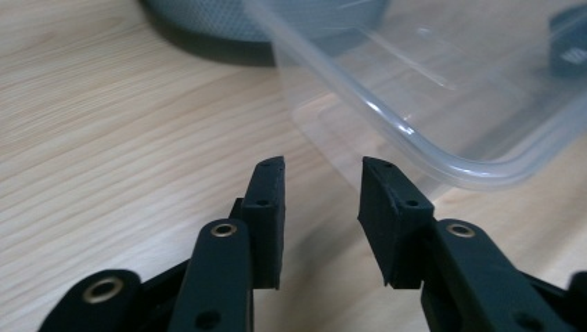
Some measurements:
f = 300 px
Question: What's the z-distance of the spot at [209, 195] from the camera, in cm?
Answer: Around 13.3 cm.

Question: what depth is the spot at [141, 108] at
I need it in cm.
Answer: The camera is 16.0 cm from the spot at [141, 108].

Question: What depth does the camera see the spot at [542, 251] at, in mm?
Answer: Approximately 128 mm.

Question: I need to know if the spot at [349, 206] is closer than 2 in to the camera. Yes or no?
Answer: No

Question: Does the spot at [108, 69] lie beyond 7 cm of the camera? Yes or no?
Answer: Yes

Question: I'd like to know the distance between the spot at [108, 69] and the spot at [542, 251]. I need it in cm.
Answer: Looks like 24.0 cm.

